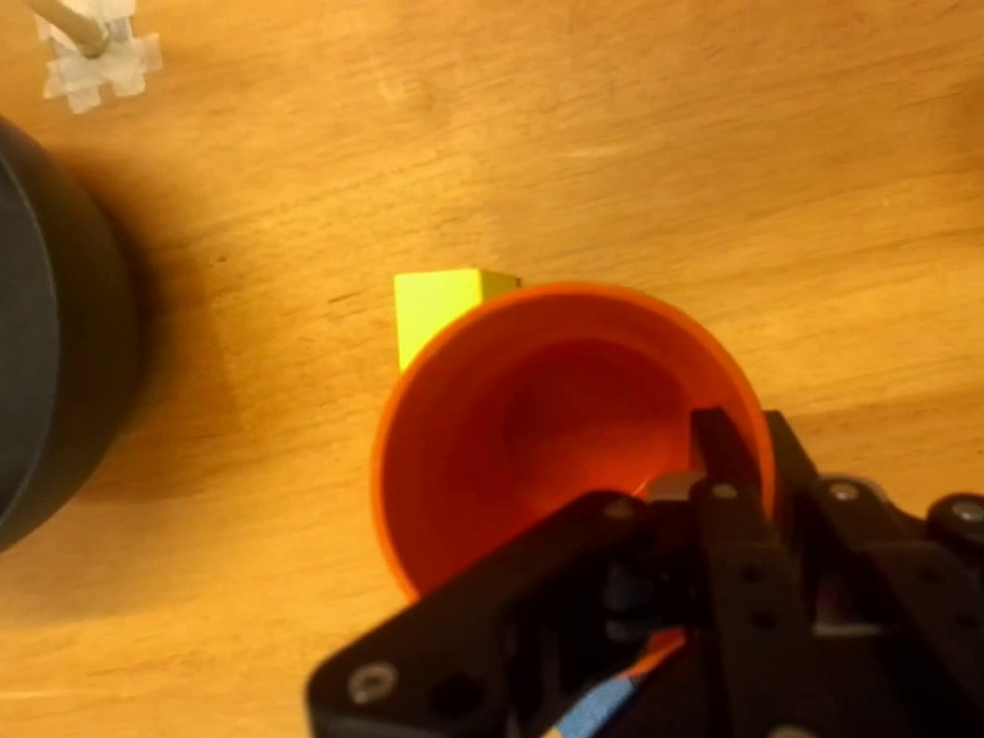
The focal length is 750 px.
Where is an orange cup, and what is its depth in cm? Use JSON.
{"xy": [567, 409], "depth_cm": 21.4}
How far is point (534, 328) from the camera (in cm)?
18.6
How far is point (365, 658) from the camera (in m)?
0.088
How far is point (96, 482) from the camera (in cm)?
28.4
